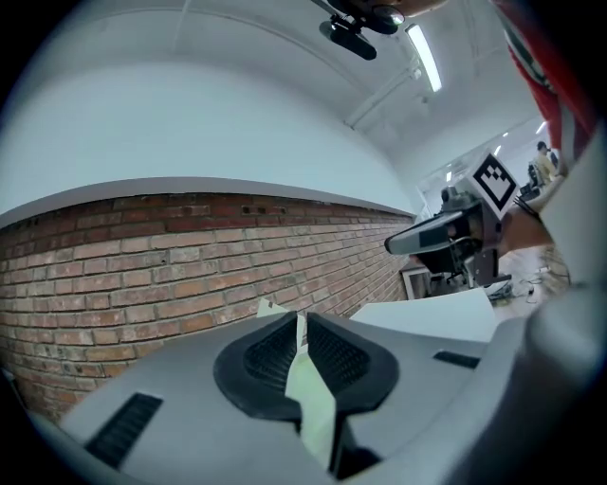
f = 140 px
quick check: the surface at column 380, row 229 or the surface at column 205, row 183 closer to cam?
[A] the surface at column 205, row 183 [B] the surface at column 380, row 229
A
Nearer to camera: the surface at column 237, row 206, or the surface at column 349, row 242?
[A] the surface at column 349, row 242 [B] the surface at column 237, row 206
B
Estimate the camera's range to the surface at column 372, row 139.
[A] 477.7 centimetres [B] 336.5 centimetres [C] 237.0 centimetres
C
Tell me the distance from the camera to the surface at column 368, row 142.
[A] 134.5 centimetres [B] 201.4 centimetres [C] 301.4 centimetres [D] 451.2 centimetres
B
What distance is there between the surface at column 368, row 142 and the surface at column 380, row 229?
[A] 79.0 centimetres [B] 36.2 centimetres [C] 172.5 centimetres
C
Estimate depth: the surface at column 233, row 177.
[A] 47.5 centimetres [B] 80.3 centimetres
A
What is the true 3D distance from the surface at column 372, row 139 to the surface at column 233, row 177?
[A] 312.9 centimetres [B] 171.9 centimetres
A
Give the 3D distance separating the surface at column 205, row 183 and the surface at column 237, row 206.
[A] 9.2 centimetres [B] 17.9 centimetres
B
